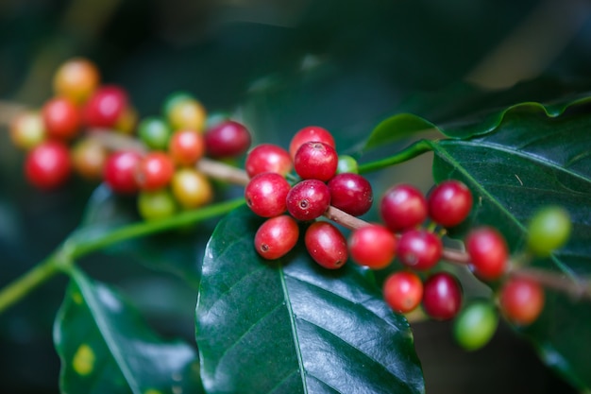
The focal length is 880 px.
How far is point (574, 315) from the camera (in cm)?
27.8
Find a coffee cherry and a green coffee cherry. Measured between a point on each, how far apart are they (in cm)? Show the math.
Coffee cherry: at (487, 252), depth ≈ 24.1 cm
Green coffee cherry: at (548, 231), depth ≈ 23.3 cm
Difference across the image ≈ 1.6 cm
Depth difference = 24.1 - 23.3 = 0.8 cm
Total distance = √(difference across the image² + depth difference²) = √(1.6² + 0.8²) = 1.8 cm
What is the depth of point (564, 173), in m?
0.30
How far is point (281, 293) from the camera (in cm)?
30.0
